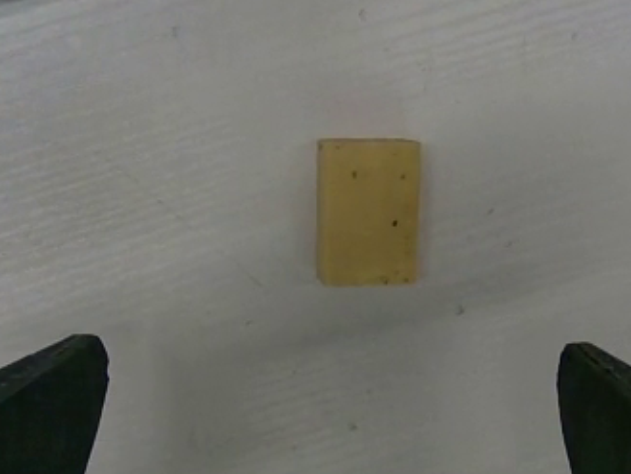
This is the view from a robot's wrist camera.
Prompt: Is the surface at (14, 434) farther from the camera than the surface at (511, 212)? Reply YES or NO.
Response: NO

Prompt: 7 centimeters — is the surface at (71, 352) closer than that to the camera? Reply YES or NO.
Response: NO

Prompt: Depth of the surface at (511, 116) from the viewer?
Response: 17.7 centimeters

Prompt: Say the depth of the surface at (491, 373).
Response: 18.8 centimeters

Prompt: Along the viewing direction, how far away is the surface at (167, 60)?
Response: 16.5 centimeters

